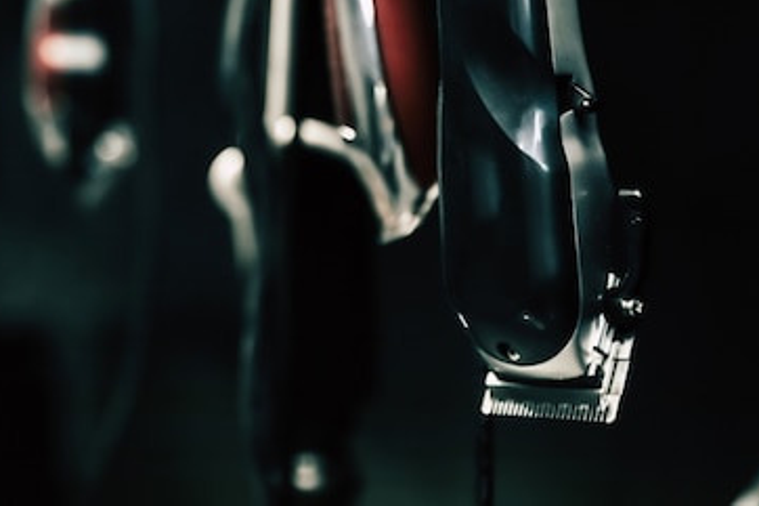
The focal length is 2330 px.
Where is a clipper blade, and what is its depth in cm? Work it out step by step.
Location: (565, 395)
Edge pixels: (483, 408), (625, 381)
Size in pixels = sqrt((625 - 483)^2 + (408 - 381)^2) = 145 px
Physical size ≈ 4.2 cm
Depth = focal length * physical size / size in pixels = 2330 * 4.2 / 145 = 67.5 cm
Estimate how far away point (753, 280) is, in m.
0.92
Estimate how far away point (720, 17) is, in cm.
92.2
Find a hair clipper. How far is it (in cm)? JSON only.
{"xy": [523, 127], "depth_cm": 65.1}
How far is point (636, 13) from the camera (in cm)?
97.5
